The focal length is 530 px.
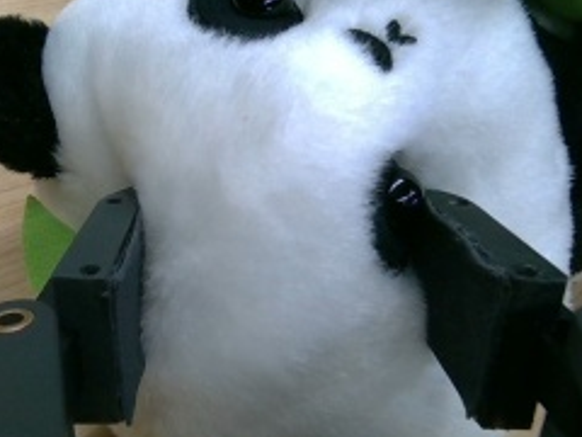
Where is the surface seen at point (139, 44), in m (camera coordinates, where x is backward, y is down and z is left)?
(-0.082, -0.028, 0.024)

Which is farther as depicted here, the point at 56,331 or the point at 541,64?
the point at 541,64

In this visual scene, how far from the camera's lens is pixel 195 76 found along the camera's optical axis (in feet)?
0.250

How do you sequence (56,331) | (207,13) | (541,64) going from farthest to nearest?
(541,64) → (207,13) → (56,331)

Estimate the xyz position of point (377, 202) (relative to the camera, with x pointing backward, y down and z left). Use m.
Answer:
(-0.074, -0.002, -0.011)

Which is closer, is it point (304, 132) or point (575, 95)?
point (304, 132)

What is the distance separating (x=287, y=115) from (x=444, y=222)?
26mm

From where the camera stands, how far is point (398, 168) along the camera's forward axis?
0.080 m

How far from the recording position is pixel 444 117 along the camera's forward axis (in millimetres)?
85

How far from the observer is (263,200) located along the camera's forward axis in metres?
0.070

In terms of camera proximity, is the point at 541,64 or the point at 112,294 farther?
the point at 541,64

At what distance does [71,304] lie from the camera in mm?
64

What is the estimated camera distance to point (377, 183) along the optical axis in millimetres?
73

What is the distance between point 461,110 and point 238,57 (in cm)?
3.7

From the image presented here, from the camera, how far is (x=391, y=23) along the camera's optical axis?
87mm

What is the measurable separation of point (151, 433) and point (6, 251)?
0.293ft

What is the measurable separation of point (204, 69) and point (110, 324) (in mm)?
38

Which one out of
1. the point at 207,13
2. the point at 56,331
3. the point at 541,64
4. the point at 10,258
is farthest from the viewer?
the point at 10,258

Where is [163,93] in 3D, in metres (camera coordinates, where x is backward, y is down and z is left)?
(-0.077, -0.019, 0.019)

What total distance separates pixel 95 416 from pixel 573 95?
4.12 inches

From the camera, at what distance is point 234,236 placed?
7.2 cm

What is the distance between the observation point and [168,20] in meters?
0.083

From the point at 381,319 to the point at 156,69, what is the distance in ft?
0.164
